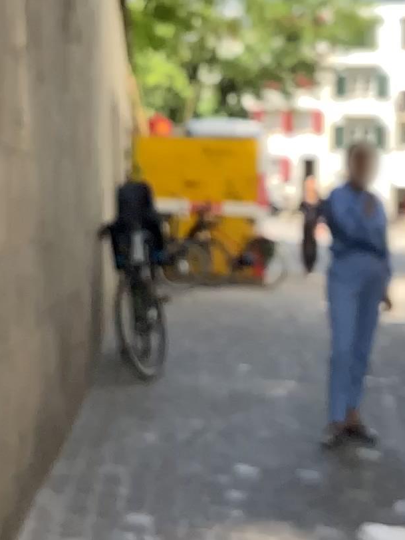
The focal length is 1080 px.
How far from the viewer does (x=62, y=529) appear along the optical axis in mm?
3937

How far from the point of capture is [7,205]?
364 centimetres

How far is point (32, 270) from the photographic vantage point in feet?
13.7

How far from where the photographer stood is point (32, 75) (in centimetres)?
426
